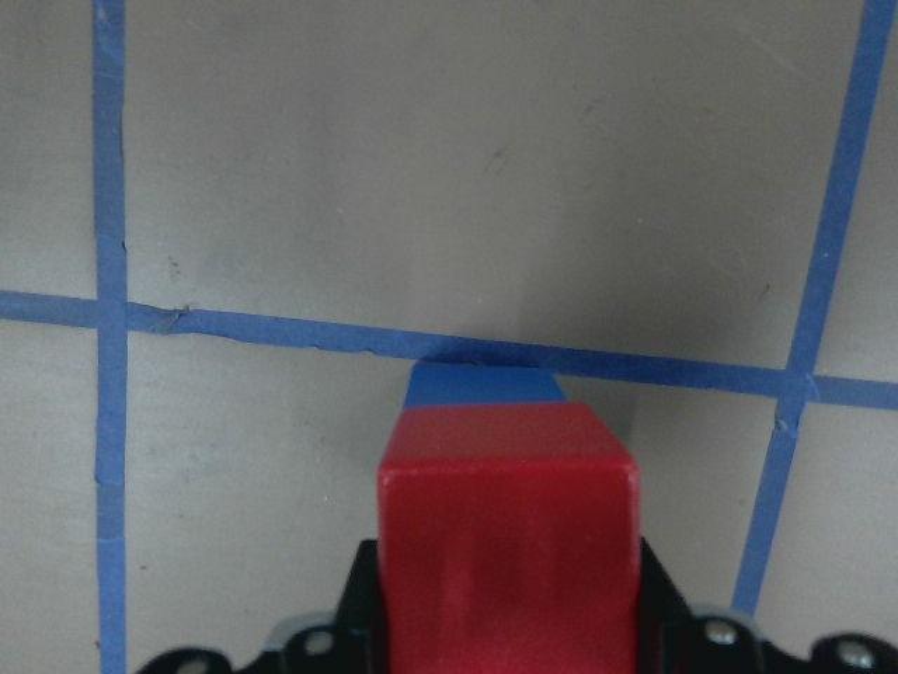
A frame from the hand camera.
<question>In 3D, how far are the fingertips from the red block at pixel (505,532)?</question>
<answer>Roughly 33 millimeters.</answer>
